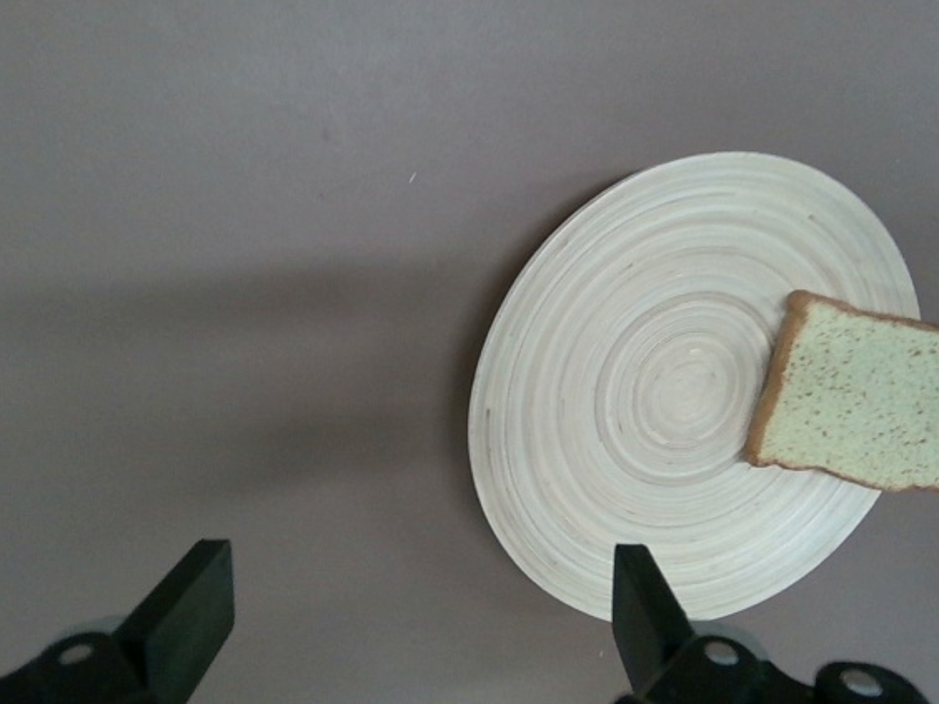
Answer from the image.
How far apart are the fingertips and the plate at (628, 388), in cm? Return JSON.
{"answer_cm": 26.2}
